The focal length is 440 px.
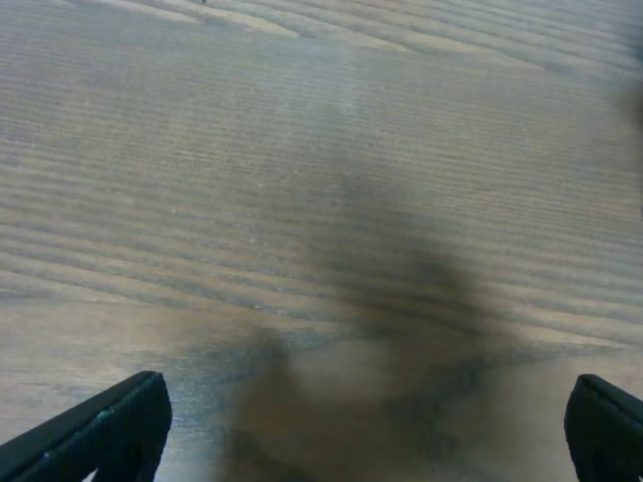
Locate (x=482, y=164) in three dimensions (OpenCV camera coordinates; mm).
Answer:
(89, -42, 231)

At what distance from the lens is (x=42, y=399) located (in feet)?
0.563

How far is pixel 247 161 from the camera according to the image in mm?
226

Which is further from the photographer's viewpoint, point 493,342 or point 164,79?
point 164,79

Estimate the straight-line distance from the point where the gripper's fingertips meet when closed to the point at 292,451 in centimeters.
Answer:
8.4

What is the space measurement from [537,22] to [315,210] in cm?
22.5

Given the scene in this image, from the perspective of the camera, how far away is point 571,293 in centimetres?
19.6

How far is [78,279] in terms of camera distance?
19.4cm

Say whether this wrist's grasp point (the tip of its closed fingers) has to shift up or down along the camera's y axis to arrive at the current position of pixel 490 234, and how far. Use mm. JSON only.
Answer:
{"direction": "up", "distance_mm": 37}

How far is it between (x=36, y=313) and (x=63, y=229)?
0.039m

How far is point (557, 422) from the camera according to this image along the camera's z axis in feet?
0.553

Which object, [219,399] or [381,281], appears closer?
[219,399]

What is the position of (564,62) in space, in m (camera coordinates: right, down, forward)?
(0.162, -0.120, 0.274)

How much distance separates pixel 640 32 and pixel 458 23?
0.459ft

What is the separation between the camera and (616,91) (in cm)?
26.3

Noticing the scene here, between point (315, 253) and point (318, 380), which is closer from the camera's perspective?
point (318, 380)

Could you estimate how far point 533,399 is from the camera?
0.173 metres

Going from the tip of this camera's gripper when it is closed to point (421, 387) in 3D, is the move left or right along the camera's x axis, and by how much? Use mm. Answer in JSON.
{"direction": "right", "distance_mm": 33}

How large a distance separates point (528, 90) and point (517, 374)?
0.584 ft

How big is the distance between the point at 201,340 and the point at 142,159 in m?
0.099

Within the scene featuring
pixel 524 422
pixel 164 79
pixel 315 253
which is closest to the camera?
pixel 524 422

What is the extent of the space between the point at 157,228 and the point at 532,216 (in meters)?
0.184

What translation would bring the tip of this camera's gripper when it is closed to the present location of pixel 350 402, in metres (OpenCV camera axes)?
(0.003, 0.030, 0.077)

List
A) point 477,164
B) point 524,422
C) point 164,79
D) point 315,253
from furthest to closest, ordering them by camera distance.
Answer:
point 164,79 → point 477,164 → point 315,253 → point 524,422

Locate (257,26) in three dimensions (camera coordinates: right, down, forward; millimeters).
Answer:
(-39, -135, 277)

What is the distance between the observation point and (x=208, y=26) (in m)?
0.274

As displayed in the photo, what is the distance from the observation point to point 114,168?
222 millimetres
